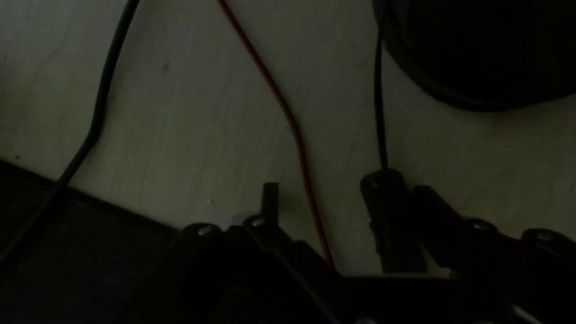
**From the camera, how far is pixel 247,51? Tell me briefly.**
The distance between the lens and pixel 247,51 is 15.8 centimeters.

**Report the depth value at pixel 240,154. Tell me briefly.**
From the viewpoint of this photo, pixel 240,154 is 16.5 centimeters away.

**Where along the depth axis is pixel 560,168, counting from the camera? Tell me briefly.**
Relative to the camera, pixel 560,168 sits at a depth of 16.4 centimeters.

**What's the depth to pixel 400,149? Tell me briefly.**
Pixel 400,149 is at a depth of 16.3 centimeters.

**distance camera pixel 546,157
Tell me briefly.**
The range from the camera to pixel 546,157 is 16.3 centimeters.

**I need to know if pixel 150,31 is closer than 8 centimeters to the camera. Yes or no?**
no

**Estimate depth: pixel 237,85. Tell me briefly.**
Relative to the camera, pixel 237,85 sits at a depth of 16.0 centimeters.

**Not the pixel distance, the real one: how far is pixel 150,31 from pixel 400,149? Tell me briefly.**
Pixel 400,149 lies at a distance from pixel 150,31 of about 13.3 centimeters.

